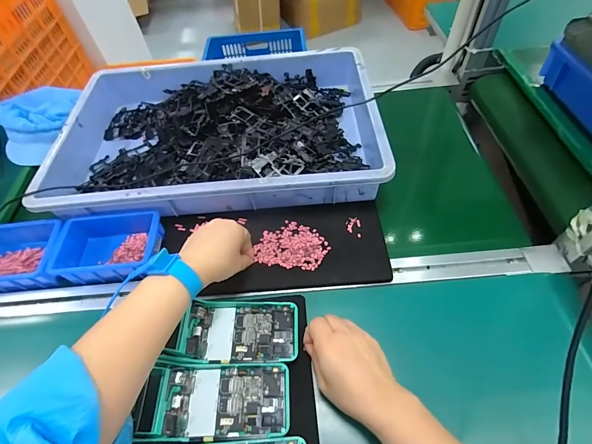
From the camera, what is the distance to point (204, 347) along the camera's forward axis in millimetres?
417

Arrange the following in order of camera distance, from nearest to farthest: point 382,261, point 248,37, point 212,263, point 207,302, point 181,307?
point 181,307 → point 212,263 → point 207,302 → point 382,261 → point 248,37

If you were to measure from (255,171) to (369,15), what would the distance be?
239.1 centimetres

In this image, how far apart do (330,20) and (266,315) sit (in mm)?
2214

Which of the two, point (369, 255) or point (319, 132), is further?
point (319, 132)

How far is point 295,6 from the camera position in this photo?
1.978 meters

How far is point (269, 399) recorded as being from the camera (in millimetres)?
370

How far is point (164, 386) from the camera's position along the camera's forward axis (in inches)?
13.91

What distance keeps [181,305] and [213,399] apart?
0.411 ft

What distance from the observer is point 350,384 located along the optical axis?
335 mm

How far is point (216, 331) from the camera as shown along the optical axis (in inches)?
16.57

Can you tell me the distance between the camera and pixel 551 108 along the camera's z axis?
23.16 inches

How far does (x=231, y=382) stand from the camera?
384 mm

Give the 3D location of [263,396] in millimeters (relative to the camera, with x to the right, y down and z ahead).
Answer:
(-36, 198, 372)

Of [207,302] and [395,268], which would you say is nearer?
[207,302]

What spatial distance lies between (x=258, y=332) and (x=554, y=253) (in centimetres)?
43.5

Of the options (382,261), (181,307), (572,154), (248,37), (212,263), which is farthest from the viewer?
(248,37)

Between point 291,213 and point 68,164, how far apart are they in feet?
1.321

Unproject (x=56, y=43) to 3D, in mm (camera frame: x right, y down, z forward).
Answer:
(-881, -656, 1207)

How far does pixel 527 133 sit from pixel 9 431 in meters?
0.805

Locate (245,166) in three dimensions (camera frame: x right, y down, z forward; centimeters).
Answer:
(-8.1, -9.0, 53.0)

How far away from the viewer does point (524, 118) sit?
2.063 ft
